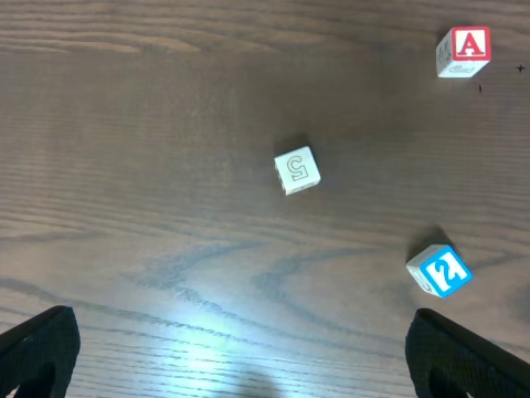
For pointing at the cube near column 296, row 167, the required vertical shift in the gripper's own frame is down.
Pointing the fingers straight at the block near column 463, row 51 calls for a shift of 7.2 inches to the right and 2.1 inches up.
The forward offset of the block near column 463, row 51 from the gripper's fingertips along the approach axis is 9.5 inches.
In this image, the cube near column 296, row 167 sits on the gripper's right.
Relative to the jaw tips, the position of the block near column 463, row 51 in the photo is higher.
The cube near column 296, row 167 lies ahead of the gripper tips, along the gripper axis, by 8.0 inches.
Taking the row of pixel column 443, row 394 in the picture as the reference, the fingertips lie above it.
